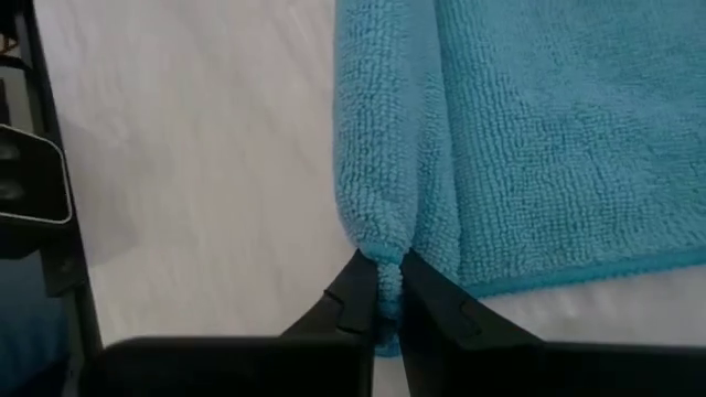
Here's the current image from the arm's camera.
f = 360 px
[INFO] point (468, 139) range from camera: 14 cm
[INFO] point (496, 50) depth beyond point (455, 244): 3 cm
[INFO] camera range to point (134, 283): 14 cm
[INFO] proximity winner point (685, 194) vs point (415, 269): point (415, 269)
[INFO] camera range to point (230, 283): 13 cm
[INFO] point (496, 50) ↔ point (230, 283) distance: 14 cm
